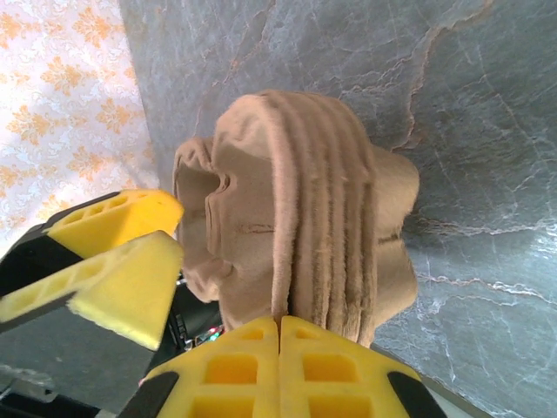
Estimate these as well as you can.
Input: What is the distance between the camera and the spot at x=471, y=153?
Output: 0.131 m
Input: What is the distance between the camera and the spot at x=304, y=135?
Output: 0.090 m
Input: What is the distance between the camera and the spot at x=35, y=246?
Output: 0.165 m
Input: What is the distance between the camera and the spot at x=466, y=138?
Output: 0.131 m
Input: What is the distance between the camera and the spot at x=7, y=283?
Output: 0.153 m
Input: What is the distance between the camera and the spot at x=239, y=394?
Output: 0.057 m
